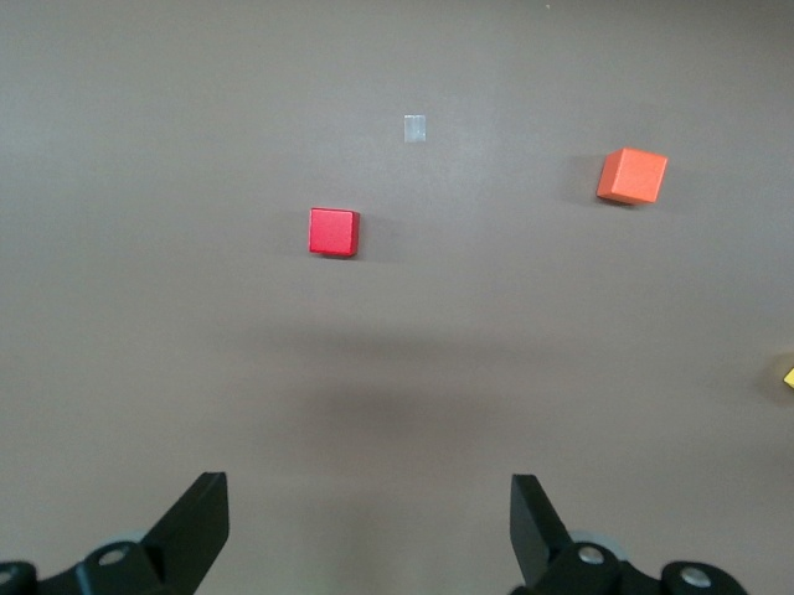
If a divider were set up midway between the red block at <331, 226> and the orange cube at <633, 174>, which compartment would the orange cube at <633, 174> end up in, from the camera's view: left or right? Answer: right
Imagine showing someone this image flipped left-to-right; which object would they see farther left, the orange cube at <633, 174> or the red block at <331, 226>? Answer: the orange cube
